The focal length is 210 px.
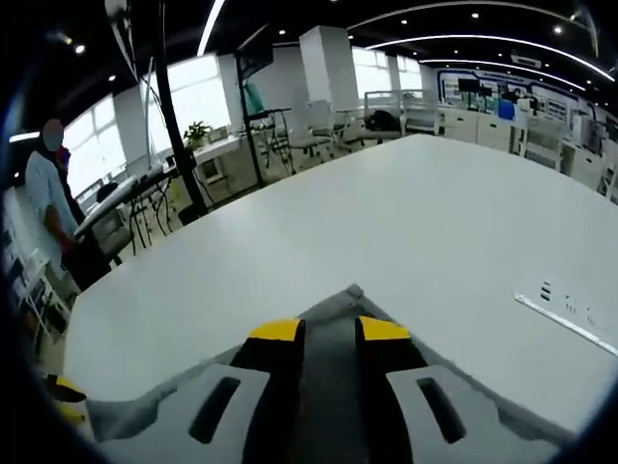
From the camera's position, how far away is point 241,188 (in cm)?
272.1

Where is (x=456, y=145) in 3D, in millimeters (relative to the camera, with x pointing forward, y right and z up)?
(501, 459, 269)

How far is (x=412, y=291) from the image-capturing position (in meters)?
0.16

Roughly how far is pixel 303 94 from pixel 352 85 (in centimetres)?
113.6

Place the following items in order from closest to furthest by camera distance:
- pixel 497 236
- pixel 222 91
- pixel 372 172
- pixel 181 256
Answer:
pixel 497 236, pixel 181 256, pixel 372 172, pixel 222 91

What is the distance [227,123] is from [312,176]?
410.4 cm

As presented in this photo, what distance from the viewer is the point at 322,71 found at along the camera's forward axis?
3.04 metres

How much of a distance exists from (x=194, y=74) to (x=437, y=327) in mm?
4732

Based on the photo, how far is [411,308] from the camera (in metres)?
0.15

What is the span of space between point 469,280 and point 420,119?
100.12 inches

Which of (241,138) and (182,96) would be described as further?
(182,96)

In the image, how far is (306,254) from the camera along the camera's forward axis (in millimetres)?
232

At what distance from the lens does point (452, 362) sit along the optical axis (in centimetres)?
9.9

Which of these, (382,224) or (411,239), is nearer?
(411,239)

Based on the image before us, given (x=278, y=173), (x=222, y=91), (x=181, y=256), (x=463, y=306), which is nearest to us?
(x=463, y=306)

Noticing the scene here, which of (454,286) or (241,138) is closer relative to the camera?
(454,286)

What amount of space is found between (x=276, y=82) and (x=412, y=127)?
3.09 m

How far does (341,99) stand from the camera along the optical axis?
338.4 centimetres

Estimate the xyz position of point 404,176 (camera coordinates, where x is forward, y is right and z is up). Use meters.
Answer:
(0.357, 0.178, 0.103)

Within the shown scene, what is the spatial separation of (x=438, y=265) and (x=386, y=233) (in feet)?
0.24

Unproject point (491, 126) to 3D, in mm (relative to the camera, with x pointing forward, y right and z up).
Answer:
(1316, 1825, 1057)

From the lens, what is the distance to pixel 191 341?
156 mm

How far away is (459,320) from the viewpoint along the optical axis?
12.4 centimetres
